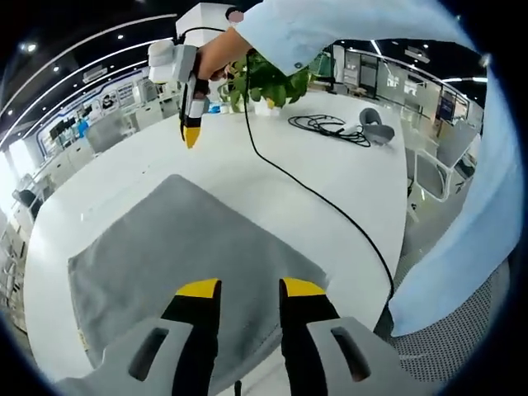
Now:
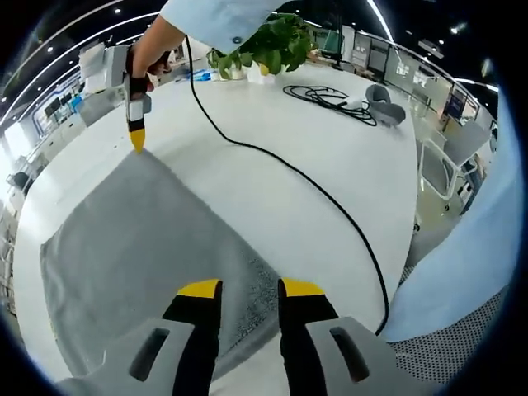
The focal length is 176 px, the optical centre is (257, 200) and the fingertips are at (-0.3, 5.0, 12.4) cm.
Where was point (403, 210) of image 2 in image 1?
[397, 217]
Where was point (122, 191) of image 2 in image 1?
[163, 210]
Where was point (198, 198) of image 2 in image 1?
[237, 213]
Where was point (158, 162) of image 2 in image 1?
[195, 186]
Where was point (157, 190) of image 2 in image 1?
[200, 208]
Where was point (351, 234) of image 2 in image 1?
[361, 240]
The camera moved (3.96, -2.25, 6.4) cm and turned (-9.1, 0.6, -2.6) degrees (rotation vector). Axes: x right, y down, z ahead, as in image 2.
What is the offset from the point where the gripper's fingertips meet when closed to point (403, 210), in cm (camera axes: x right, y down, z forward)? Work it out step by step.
Match in image 1: (397, 217)
Lens distortion: too large to triangulate
Depth by eye ≈ 19.9 cm
Right of the camera ≈ 22.6 cm
Down from the camera ≈ 1.5 cm
Offset = (right, down, depth) - fingertips = (22.6, 1.5, 19.9) - (-0.3, 5.0, 12.4) = (22.9, -3.5, 7.5) cm
Would the fingertips close on that exact spot? no
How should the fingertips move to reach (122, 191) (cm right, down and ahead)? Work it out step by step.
Match in image 1: (163, 210)
Lens distortion: too large to triangulate
Depth by eye ≈ 22.4 cm
Right of the camera ≈ -22.1 cm
Down from the camera ≈ -1.5 cm
Offset = (right, down, depth) - fingertips = (-22.1, -1.5, 22.4) - (-0.3, 5.0, 12.4) = (-21.8, -6.5, 10.0) cm
Would the fingertips close on that exact spot? no
